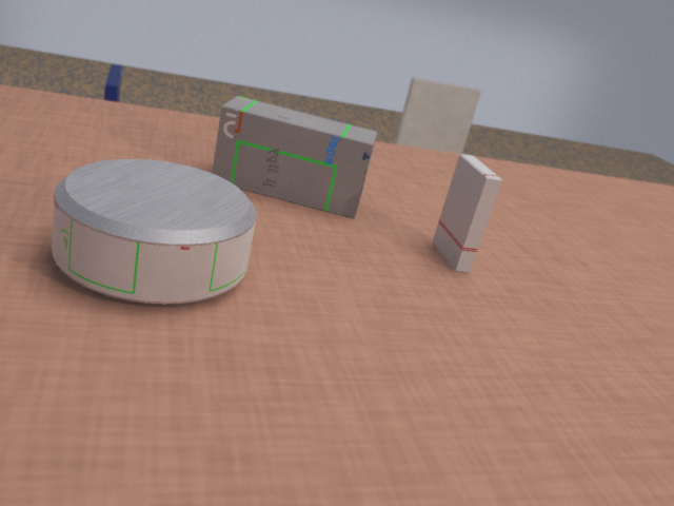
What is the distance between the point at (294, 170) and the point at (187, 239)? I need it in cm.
15
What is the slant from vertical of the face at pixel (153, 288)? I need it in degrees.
0
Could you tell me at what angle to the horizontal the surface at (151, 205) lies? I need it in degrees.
0
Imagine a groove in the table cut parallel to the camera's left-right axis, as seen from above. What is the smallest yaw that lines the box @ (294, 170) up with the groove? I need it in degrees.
8
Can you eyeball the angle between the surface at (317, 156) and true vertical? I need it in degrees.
0
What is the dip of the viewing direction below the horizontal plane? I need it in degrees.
25
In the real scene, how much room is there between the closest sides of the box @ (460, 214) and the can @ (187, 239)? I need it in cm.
12
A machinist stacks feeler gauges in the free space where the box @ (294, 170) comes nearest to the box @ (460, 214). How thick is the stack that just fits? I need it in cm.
5
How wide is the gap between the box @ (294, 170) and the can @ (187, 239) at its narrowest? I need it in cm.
7
